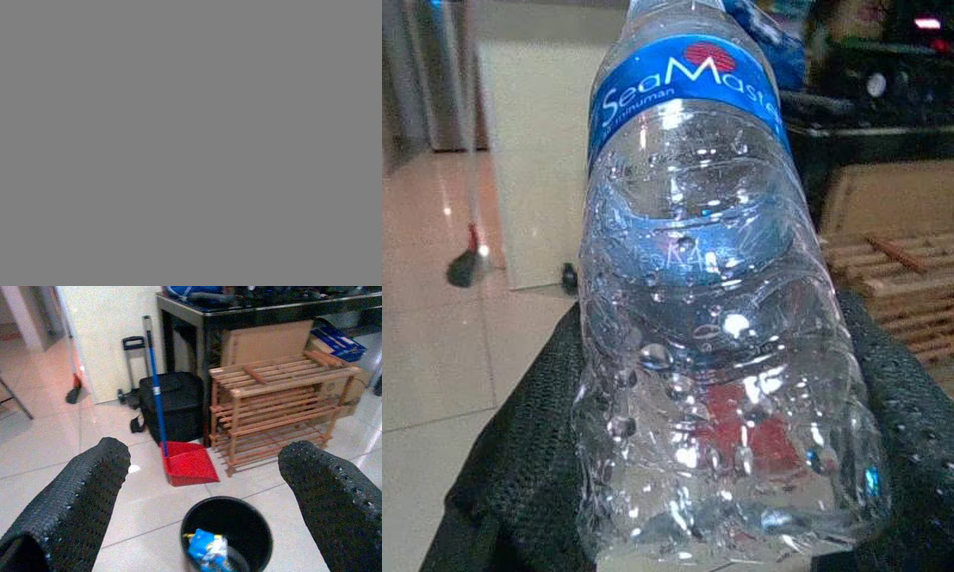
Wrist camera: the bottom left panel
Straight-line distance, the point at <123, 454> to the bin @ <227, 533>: 77.2 cm.
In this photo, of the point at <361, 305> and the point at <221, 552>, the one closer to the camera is the point at <221, 552>.
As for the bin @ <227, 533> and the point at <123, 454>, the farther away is the bin @ <227, 533>.
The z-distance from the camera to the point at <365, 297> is 109.6 cm.
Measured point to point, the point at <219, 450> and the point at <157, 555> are 56.6 cm apart.
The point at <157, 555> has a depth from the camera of 82.4 cm.
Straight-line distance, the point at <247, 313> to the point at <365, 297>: 60.0 cm.
